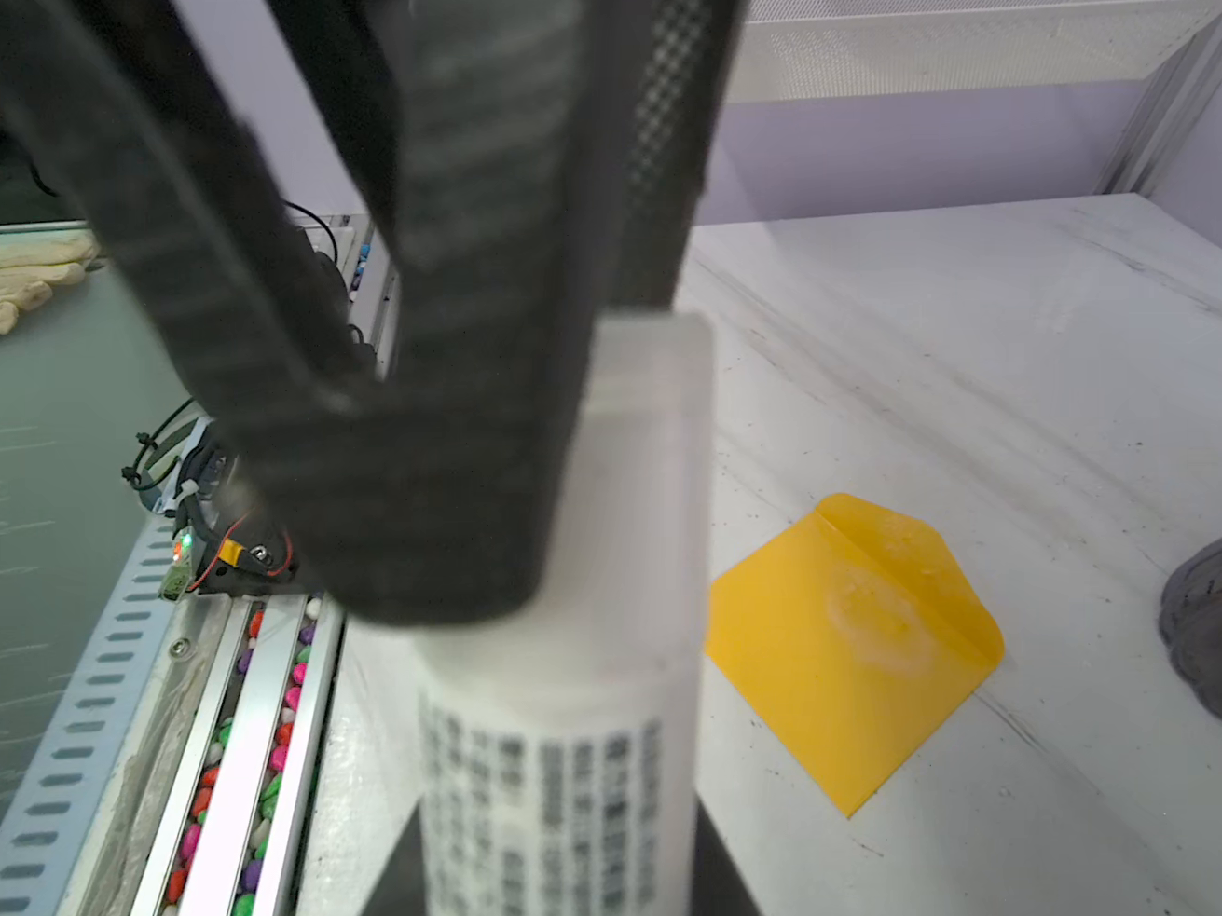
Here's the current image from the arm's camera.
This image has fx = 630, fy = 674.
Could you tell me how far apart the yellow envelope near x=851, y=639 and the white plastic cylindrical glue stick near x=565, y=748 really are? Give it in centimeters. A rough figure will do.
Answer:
32 cm
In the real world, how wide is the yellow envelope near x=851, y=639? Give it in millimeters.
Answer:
123 mm
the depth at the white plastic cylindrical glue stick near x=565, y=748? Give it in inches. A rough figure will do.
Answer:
2 in
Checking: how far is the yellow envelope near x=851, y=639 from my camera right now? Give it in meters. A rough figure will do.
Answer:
0.32 m
